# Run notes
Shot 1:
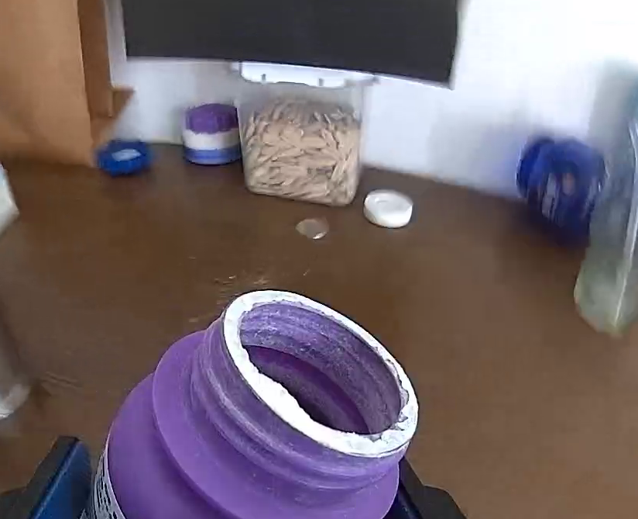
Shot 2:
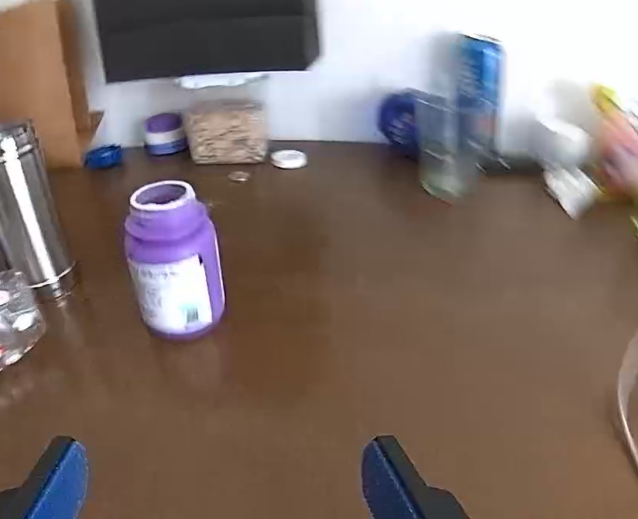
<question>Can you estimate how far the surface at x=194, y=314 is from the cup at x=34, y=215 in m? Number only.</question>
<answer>0.159</answer>
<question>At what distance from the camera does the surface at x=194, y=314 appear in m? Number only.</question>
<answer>0.314</answer>
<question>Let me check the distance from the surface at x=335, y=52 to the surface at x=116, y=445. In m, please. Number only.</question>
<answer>0.545</answer>
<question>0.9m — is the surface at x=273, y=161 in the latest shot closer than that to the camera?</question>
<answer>yes</answer>
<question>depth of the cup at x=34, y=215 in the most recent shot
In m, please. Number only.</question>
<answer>0.329</answer>
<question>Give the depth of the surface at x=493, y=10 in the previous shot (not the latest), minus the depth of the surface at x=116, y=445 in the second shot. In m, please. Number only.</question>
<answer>0.119</answer>
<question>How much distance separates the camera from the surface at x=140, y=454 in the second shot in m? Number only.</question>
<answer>0.241</answer>
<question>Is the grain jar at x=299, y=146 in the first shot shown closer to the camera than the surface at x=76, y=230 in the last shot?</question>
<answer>yes</answer>
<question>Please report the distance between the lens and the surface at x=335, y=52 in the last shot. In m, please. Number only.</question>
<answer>0.601</answer>
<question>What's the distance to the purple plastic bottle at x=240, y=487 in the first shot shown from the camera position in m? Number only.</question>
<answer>0.068</answer>
